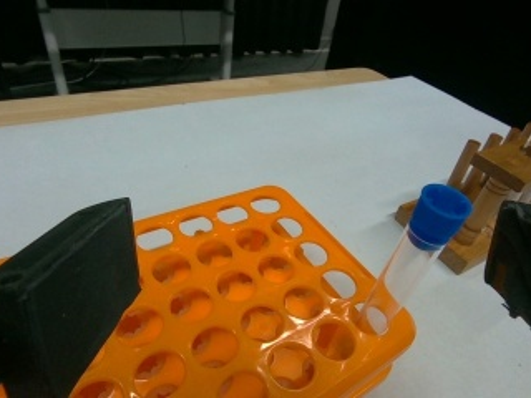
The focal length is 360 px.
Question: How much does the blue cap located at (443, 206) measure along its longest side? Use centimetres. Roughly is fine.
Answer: I'd guess 2 cm.

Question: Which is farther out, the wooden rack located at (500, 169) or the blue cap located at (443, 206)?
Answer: The wooden rack is further.

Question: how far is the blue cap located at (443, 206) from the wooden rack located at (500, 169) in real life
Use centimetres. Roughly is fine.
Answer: Looks like 13 cm.

